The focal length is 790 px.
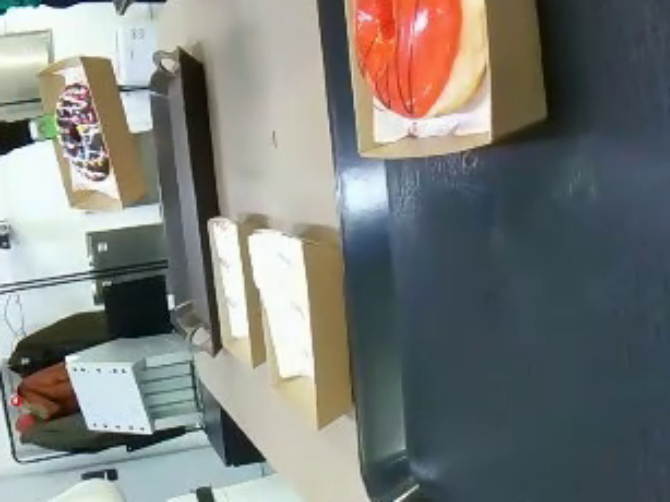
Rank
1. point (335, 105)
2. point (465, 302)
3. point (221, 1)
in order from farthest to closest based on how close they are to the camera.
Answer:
point (221, 1), point (335, 105), point (465, 302)

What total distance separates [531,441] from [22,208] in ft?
14.560

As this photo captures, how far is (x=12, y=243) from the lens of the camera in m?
4.336

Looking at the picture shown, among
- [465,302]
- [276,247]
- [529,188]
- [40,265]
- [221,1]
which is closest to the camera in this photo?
[529,188]

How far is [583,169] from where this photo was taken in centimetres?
30.0

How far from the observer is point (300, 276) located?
1.926ft

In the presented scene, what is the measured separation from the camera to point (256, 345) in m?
0.749

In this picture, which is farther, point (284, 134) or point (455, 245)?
point (284, 134)

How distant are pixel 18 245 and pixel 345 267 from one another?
14.090ft

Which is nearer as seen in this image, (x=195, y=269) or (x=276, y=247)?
(x=276, y=247)

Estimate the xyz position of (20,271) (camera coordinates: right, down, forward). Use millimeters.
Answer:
(-1832, 101, 4369)

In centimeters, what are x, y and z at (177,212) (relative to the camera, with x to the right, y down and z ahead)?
(-24.0, -6.0, 119.8)

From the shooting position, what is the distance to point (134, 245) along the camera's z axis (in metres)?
4.637

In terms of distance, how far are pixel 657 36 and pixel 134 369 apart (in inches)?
82.62

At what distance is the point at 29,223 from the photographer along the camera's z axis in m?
4.372

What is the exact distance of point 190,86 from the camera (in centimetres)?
91.6

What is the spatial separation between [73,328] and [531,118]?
14.091 ft

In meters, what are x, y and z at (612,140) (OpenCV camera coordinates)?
(0.103, -0.042, 0.281)

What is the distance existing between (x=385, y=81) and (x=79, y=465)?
4627mm

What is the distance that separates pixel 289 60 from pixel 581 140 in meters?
0.373

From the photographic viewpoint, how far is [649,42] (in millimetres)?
254

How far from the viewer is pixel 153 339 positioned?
8.038 feet

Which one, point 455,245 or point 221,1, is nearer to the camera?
point 455,245
